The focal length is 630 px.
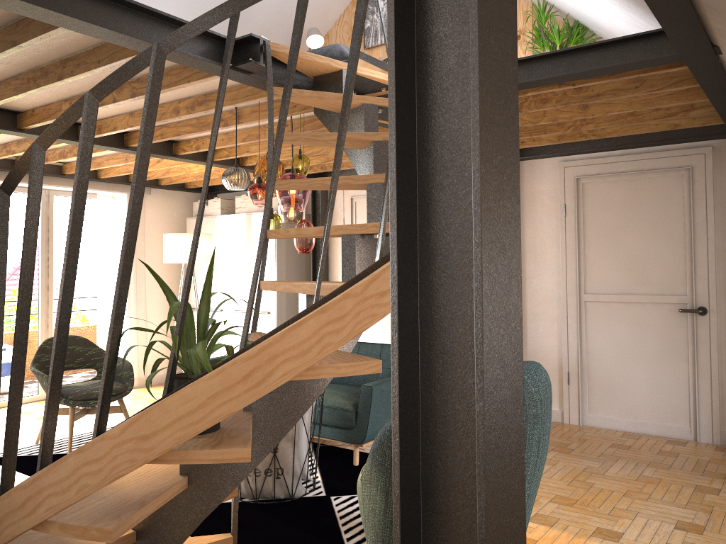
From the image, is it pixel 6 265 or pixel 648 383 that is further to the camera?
pixel 648 383

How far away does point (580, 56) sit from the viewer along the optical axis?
3.21 m

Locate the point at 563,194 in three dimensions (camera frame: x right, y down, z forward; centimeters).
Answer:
(177, -45, 554)

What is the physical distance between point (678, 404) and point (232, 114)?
4.10 meters

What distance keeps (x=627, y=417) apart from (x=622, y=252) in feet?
4.50

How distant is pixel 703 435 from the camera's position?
16.0 feet

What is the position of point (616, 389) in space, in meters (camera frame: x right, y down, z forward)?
(2.13, 1.21, 5.27)

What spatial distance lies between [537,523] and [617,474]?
108 cm

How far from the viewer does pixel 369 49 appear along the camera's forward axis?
22.3ft

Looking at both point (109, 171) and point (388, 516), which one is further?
point (109, 171)

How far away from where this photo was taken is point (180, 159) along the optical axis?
554 centimetres

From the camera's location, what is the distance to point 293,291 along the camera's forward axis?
244 cm

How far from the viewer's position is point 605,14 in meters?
3.85

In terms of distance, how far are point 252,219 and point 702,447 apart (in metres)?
4.80

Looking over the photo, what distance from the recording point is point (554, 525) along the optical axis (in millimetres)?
3354

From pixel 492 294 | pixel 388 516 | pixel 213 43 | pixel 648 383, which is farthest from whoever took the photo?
pixel 648 383

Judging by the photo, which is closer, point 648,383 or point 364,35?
point 648,383

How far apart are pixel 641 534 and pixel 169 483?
2.46 m

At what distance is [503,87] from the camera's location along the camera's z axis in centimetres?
86

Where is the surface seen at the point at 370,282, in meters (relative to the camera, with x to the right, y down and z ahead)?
(0.02, 0.11, 1.90)

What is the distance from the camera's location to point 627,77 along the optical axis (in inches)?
130

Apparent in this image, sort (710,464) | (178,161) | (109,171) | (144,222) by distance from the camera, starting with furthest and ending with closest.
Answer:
(144,222) > (109,171) > (178,161) > (710,464)

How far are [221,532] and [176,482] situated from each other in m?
1.33
